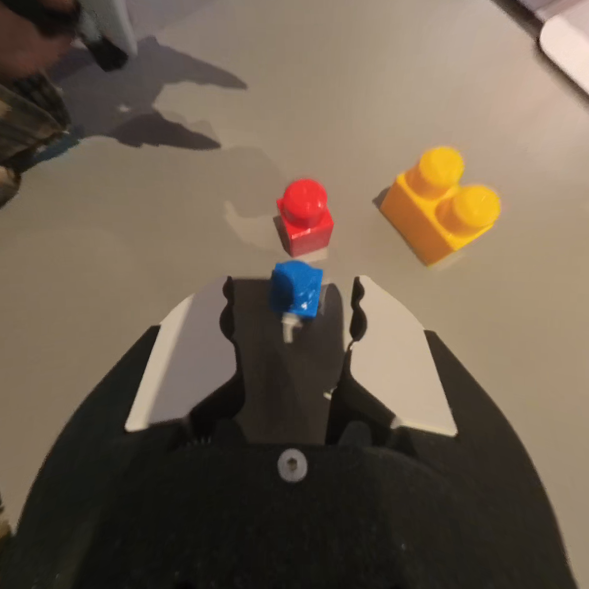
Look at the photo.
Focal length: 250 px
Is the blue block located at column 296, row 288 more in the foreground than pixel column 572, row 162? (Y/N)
Y.
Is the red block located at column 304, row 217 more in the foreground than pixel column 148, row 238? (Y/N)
Y.
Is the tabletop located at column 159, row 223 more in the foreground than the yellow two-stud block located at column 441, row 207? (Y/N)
N.
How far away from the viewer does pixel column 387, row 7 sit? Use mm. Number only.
251
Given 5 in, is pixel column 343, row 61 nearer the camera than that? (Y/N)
N.
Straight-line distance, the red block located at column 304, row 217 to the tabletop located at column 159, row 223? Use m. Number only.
0.14
